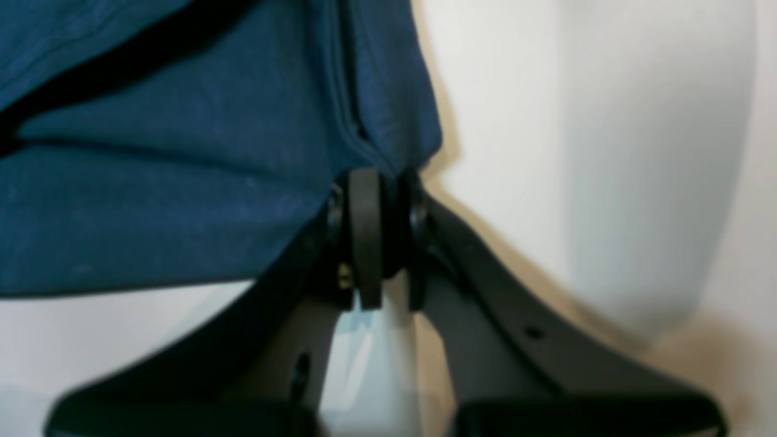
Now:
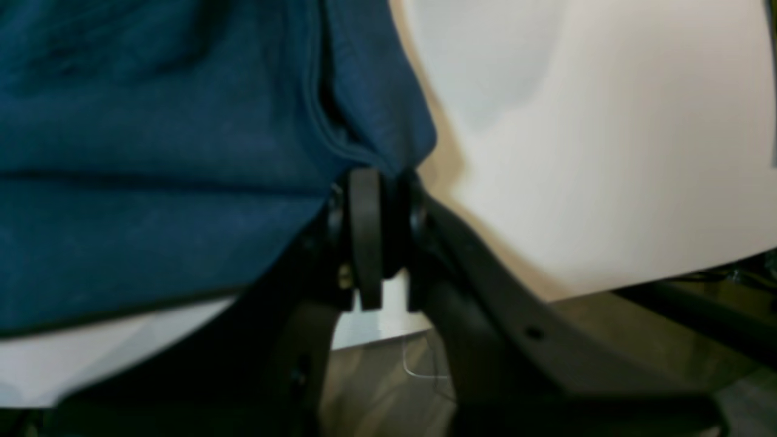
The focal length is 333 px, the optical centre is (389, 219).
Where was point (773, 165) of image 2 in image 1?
out of view
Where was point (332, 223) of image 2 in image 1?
on the gripper
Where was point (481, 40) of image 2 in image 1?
[635, 265]
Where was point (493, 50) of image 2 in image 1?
[647, 272]
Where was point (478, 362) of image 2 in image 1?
on the gripper
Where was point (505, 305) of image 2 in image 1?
on the gripper
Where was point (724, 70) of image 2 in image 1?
out of view
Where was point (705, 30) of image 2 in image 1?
out of view
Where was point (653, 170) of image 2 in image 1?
out of view
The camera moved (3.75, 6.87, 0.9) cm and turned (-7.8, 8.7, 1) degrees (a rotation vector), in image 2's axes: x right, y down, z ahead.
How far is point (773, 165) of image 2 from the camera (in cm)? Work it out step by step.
Same point in image 1: out of view, so can't triangulate
Depth ≈ 19.9 cm
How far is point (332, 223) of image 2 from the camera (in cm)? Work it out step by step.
Same point in image 1: it moves with the camera, so can't triangulate
Depth ≈ 9.0 cm
